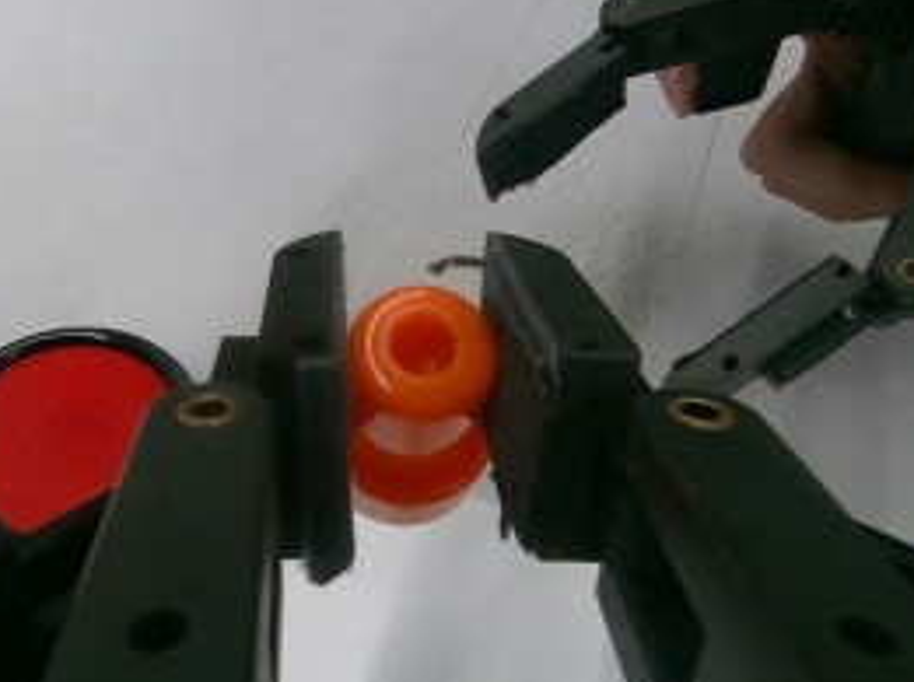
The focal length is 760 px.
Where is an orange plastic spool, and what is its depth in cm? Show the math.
Pixel: (425, 361)
Opposite edges: (423, 288), (423, 519)
Size in pixels = 519 - 288 = 231 px
True size ≈ 3.3 cm
Depth = focal length * true size / size in pixels = 760 * 3.3 / 231 = 10.9 cm
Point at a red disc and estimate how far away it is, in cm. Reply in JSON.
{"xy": [54, 414], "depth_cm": 19.6}
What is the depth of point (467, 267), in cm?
25.9
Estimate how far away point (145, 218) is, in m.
0.254
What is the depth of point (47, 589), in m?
0.072
